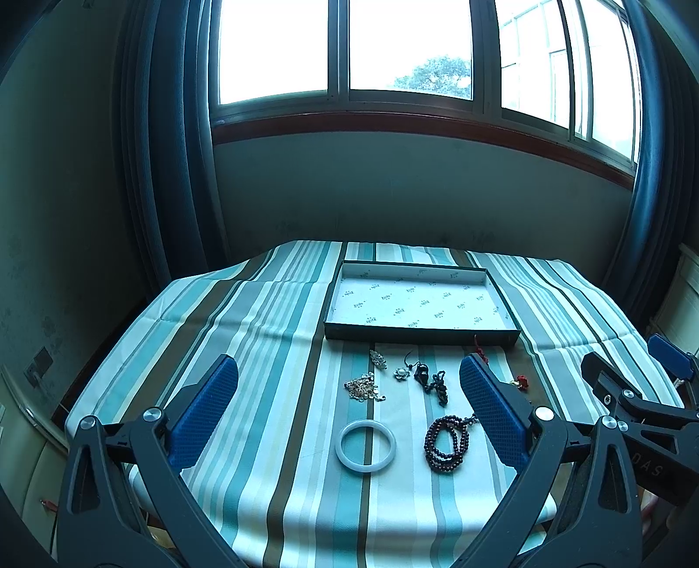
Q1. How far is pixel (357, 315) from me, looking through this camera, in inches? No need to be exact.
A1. Estimated at 19 inches.

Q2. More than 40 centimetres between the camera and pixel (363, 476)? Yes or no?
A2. no

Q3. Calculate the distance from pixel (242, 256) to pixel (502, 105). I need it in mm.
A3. Best guess: 1311 millimetres.

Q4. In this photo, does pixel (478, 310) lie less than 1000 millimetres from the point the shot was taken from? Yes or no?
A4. yes

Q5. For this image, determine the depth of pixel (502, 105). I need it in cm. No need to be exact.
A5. Looks like 81 centimetres.

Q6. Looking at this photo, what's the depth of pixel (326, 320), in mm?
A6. 428 millimetres from the camera.

